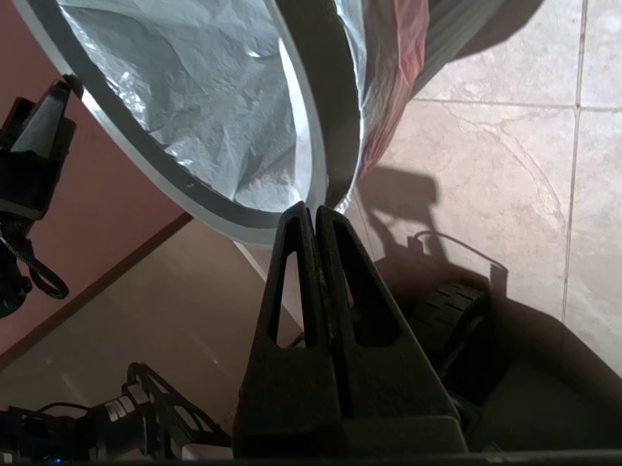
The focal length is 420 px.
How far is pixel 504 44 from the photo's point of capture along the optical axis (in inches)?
14.69

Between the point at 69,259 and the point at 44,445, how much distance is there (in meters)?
0.293

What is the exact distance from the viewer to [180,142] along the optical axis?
28.1cm

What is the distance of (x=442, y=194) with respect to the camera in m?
0.543

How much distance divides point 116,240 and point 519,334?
67.9cm

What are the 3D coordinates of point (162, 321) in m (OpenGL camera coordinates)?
(-0.427, -0.251, -1.161)

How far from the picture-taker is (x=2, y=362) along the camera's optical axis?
678 millimetres

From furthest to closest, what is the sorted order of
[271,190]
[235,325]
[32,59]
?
[235,325]
[32,59]
[271,190]

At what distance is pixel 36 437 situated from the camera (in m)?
0.590

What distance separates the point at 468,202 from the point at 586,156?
5.79 inches

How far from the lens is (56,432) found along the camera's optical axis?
60.8 cm

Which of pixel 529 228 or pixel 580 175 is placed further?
pixel 529 228

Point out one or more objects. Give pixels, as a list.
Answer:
- hoop (229,223)

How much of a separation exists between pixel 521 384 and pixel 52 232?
0.737 m

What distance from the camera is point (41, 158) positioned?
1.120 ft

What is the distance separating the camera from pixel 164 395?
2.088 ft

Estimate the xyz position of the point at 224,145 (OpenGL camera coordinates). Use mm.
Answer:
(-57, 56, -267)

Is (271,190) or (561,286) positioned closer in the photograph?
(271,190)
